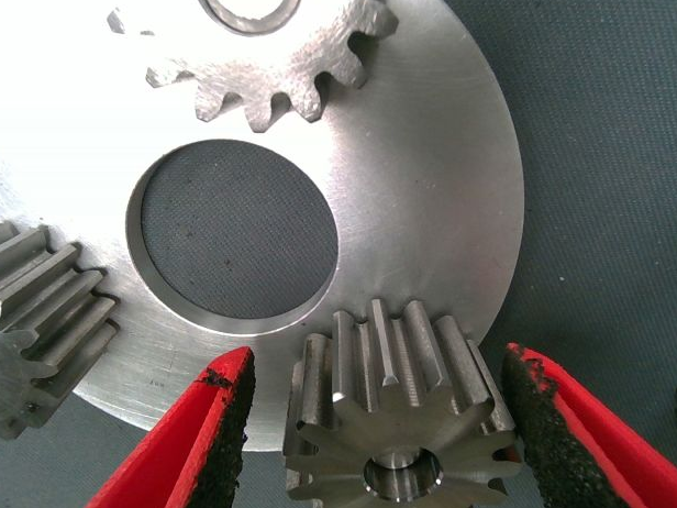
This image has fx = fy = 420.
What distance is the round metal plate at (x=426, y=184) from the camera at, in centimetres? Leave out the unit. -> 9.4
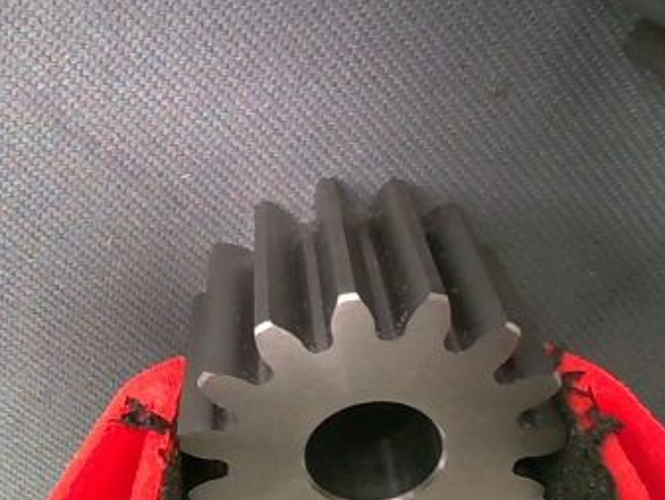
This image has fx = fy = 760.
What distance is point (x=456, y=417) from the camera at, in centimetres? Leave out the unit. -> 8.1
